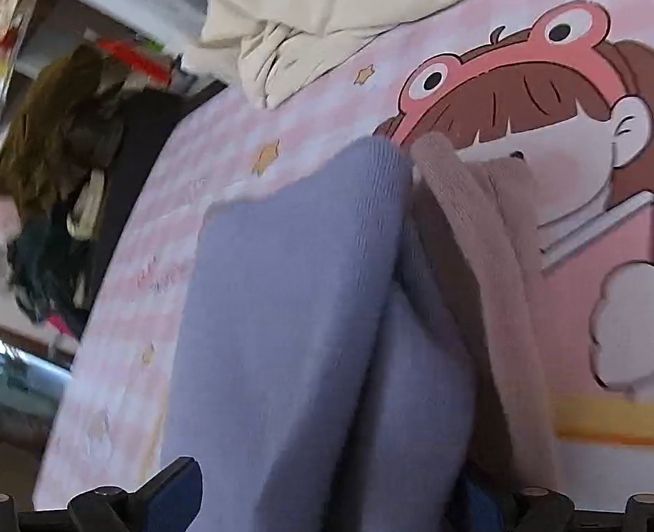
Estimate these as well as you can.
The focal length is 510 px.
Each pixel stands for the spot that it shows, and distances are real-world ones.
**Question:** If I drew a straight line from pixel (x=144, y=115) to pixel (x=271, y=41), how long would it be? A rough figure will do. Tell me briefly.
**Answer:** About 36 cm.

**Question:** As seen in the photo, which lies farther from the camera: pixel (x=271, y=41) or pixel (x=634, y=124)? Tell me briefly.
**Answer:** That would be pixel (x=271, y=41).

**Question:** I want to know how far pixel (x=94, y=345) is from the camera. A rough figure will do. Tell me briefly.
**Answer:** I'd estimate 59 cm.

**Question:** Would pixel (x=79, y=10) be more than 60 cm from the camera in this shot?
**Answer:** Yes

